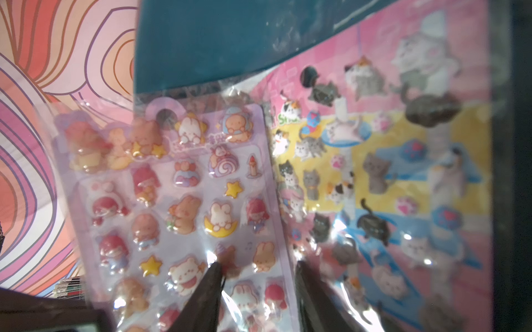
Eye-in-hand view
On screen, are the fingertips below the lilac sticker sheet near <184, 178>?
yes
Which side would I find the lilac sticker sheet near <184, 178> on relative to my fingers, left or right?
left
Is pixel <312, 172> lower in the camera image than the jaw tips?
no
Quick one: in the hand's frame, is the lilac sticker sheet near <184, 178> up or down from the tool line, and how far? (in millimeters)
37 up
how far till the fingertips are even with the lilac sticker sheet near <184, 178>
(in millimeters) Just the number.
25
